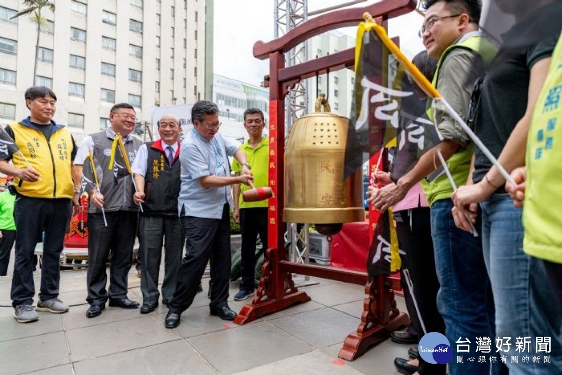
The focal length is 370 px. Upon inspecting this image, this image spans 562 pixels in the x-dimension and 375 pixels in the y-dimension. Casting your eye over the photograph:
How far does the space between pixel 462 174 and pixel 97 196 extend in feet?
10.1

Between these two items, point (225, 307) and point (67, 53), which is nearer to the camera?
point (225, 307)

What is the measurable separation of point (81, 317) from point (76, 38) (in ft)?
90.2

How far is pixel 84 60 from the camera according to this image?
83.4 ft

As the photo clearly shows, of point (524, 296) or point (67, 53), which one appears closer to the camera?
point (524, 296)

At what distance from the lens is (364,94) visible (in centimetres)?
152

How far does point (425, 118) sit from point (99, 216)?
3.16 m

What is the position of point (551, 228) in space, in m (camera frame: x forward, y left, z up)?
(0.74, -0.53, -0.08)

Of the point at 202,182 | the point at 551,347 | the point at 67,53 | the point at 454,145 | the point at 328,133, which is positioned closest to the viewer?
the point at 551,347

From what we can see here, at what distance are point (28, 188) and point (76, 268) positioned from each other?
331cm

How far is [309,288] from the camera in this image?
4402mm

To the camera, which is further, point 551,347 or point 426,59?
point 426,59

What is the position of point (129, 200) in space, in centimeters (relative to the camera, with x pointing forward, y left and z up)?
(363, 147, -13)

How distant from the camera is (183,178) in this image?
3.26 metres

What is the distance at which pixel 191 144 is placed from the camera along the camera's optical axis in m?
3.07

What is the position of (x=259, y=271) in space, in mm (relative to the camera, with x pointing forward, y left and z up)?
(4473, 255, -1003)

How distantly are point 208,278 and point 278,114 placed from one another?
2.60 metres

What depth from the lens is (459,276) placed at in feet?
5.00

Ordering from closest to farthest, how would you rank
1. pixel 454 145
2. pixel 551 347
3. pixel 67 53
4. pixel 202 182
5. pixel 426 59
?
pixel 551 347 < pixel 454 145 < pixel 426 59 < pixel 202 182 < pixel 67 53

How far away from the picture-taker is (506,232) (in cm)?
112

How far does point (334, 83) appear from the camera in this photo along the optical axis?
3916 centimetres

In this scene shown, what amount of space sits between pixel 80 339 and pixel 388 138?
2643 mm

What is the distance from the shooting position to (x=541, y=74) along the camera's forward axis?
37.4 inches
